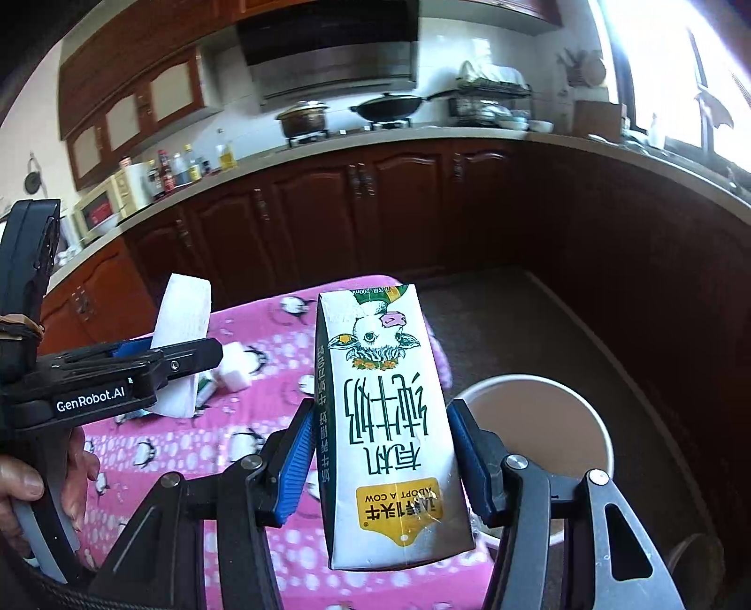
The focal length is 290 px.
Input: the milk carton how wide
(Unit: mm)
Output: Approximately 47 mm.
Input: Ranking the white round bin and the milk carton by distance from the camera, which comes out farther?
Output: The white round bin.
